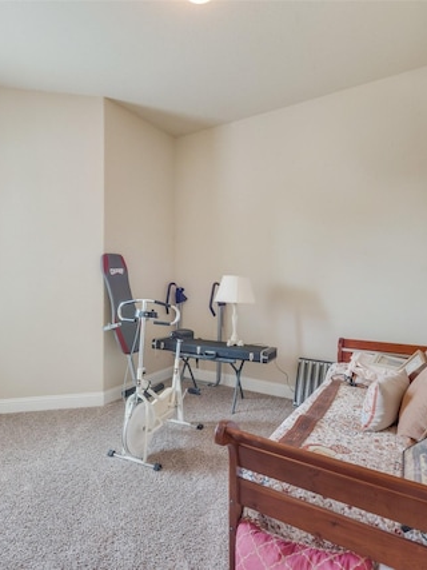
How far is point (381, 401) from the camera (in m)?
1.86
